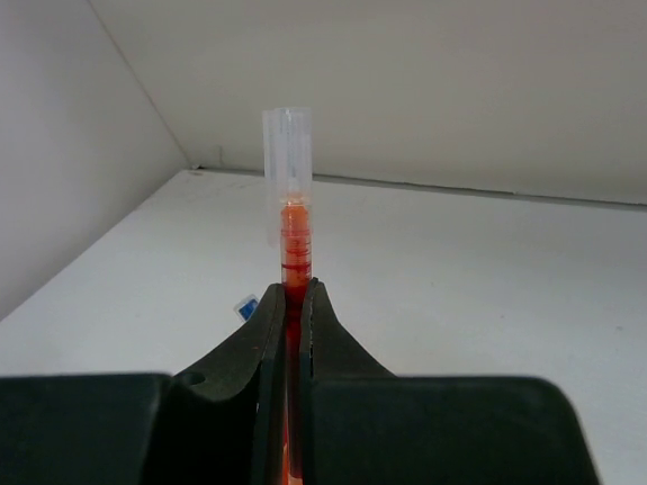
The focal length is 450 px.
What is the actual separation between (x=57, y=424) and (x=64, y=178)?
2.680 ft

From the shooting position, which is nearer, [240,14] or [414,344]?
[414,344]

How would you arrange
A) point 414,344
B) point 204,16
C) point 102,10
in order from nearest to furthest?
point 414,344, point 204,16, point 102,10

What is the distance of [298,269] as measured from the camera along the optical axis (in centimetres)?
13.7

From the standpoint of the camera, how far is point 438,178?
0.571 metres

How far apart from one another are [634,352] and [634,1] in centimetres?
26.9

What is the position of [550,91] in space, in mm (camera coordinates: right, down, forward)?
(217, -144, 422)

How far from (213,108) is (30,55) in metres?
0.280

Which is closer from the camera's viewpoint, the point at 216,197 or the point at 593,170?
the point at 593,170

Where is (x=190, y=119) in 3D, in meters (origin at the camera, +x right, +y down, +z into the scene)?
(-0.240, -0.221, 0.793)

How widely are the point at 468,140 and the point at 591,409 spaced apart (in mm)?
307

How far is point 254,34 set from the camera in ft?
1.886

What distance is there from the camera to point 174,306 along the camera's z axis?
1.777ft

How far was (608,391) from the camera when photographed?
31.6cm

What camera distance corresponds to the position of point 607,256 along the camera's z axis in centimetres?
40.3

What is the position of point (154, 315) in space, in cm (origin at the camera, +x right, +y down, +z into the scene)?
(-20.6, 8.9, 54.0)

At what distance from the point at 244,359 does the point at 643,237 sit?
446mm

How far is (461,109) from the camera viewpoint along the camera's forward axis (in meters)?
0.487

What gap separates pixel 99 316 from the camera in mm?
575

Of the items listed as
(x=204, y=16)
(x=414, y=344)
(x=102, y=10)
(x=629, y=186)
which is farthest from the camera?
(x=102, y=10)

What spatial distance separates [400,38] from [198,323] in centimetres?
38.3

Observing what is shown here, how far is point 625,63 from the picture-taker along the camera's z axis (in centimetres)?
37.4
